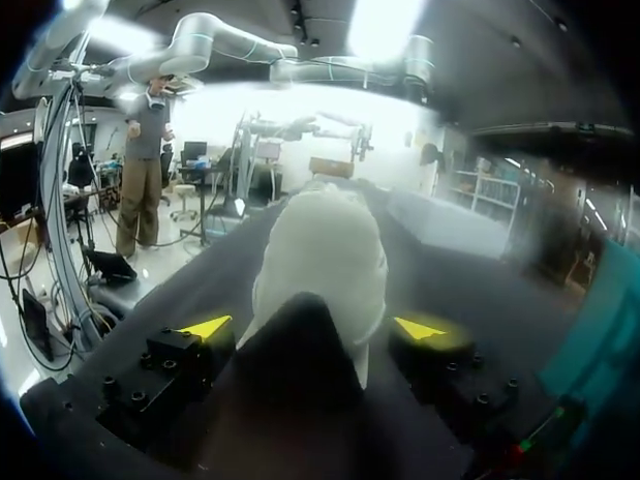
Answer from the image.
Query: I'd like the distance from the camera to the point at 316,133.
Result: approx. 2.40m
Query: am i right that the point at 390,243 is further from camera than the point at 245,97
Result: no
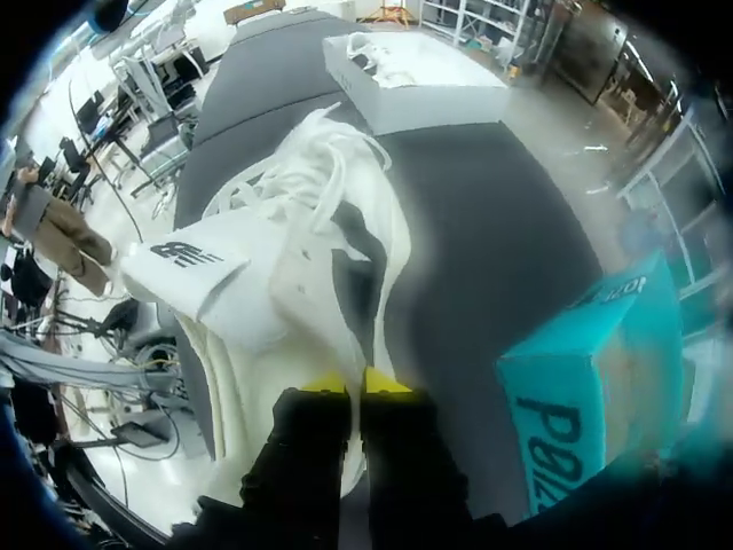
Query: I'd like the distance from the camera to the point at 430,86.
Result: approx. 0.28m
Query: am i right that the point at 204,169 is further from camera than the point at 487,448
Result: yes
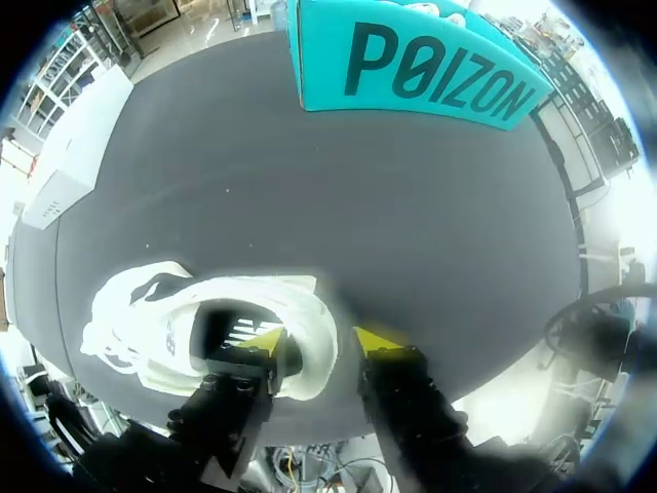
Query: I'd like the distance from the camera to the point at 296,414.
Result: approx. 0.19m
